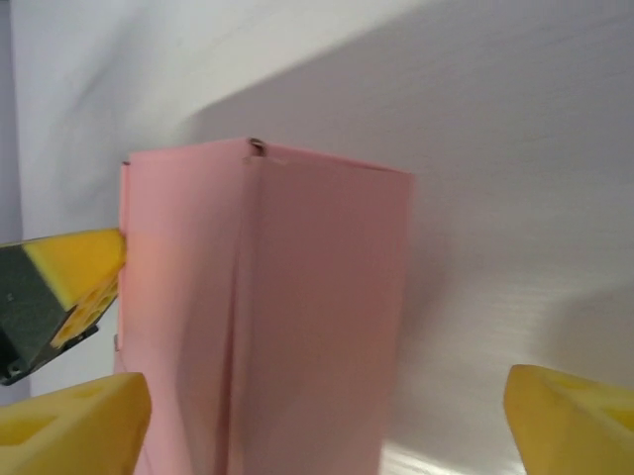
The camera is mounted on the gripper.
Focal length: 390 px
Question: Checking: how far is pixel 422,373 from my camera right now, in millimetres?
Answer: 121

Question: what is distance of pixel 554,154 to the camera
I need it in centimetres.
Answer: 9.5

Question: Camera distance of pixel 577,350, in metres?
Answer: 0.093

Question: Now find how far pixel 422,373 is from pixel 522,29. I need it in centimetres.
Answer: 10.1

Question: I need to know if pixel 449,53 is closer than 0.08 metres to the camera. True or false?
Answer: False.

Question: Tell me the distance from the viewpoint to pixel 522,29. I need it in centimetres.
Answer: 9.9

